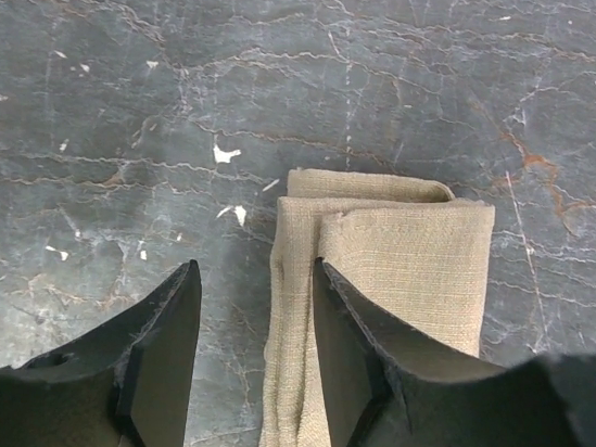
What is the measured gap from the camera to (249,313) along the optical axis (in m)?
0.19

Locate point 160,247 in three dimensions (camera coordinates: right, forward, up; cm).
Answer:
(-5.6, 18.6, -1.0)

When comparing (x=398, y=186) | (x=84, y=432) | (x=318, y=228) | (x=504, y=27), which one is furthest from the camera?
(x=504, y=27)

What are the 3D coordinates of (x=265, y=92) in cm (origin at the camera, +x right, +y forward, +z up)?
(-1.4, 19.1, 5.4)

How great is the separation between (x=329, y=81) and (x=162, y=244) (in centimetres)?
9.6

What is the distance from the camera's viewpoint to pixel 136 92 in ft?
0.60

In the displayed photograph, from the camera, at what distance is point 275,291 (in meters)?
0.17

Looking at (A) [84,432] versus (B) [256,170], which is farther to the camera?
(B) [256,170]

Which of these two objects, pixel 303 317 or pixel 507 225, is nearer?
pixel 303 317

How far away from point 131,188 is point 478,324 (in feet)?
0.47

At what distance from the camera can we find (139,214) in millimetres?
185

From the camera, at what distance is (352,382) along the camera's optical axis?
0.08m

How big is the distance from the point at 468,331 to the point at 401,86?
102 millimetres

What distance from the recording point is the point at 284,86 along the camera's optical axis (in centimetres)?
19.3

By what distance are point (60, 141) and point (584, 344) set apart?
24.1cm

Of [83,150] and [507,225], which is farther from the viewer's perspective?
[507,225]

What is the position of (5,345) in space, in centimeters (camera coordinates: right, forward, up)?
(-11.6, 17.8, -4.9)

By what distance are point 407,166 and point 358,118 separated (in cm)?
2.9

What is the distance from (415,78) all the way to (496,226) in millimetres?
73

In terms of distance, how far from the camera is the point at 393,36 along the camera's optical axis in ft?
0.66

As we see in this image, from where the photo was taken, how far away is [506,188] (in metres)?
0.21

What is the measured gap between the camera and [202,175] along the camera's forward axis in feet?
0.62

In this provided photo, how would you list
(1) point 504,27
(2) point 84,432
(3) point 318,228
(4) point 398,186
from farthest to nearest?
(1) point 504,27
(4) point 398,186
(3) point 318,228
(2) point 84,432
